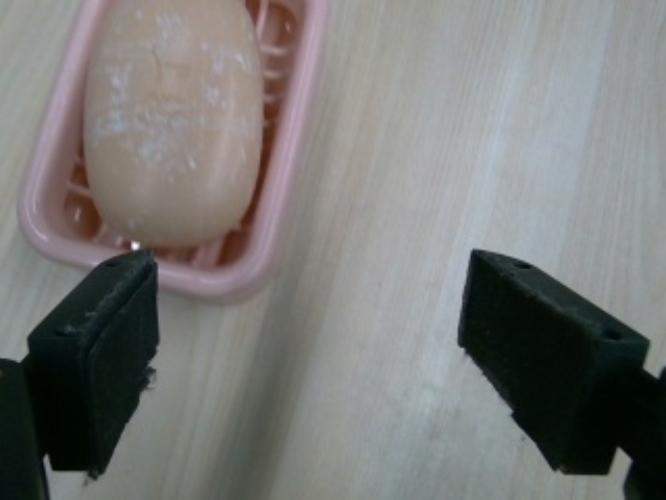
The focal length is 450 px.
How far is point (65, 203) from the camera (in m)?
0.16
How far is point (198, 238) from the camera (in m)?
0.14
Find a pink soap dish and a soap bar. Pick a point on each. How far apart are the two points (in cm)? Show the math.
Pink soap dish: at (219, 269), depth ≈ 14.1 cm
Soap bar: at (173, 109), depth ≈ 13.6 cm
Gap in the image plane ≈ 5.0 cm
Depth gap = 14.1 − 13.6 = 0.5 cm
Distance = √(gap in the image plane² + depth gap²) = √(5.0² + 0.5²) = 5.0 cm
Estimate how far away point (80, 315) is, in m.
0.07
